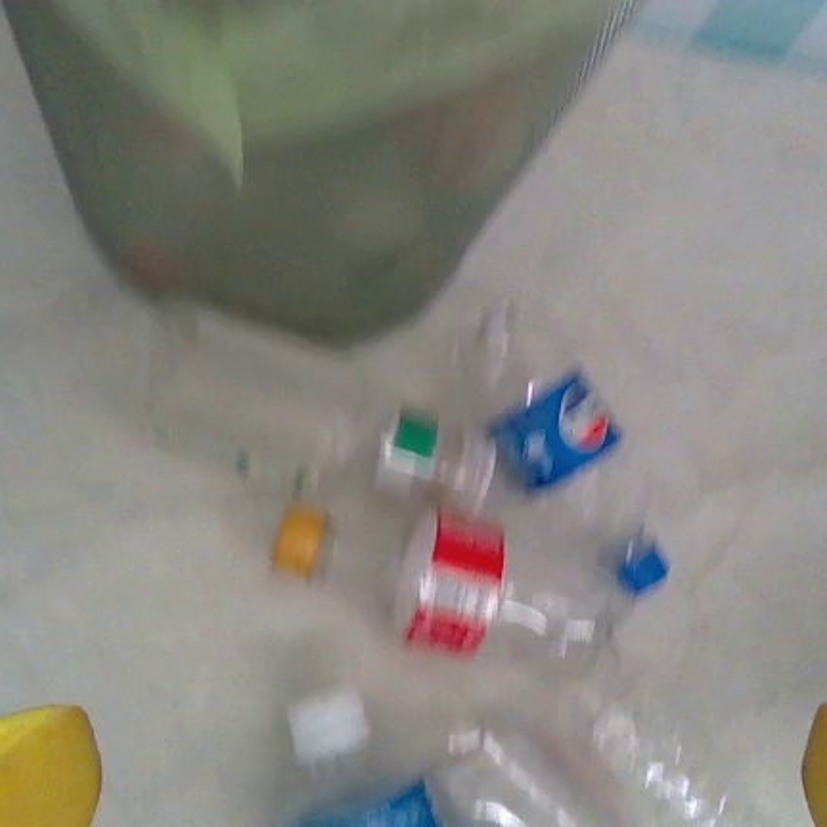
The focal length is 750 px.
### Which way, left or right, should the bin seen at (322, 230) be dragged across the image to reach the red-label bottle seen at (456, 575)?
right

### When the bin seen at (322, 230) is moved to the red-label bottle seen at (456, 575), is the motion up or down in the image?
down

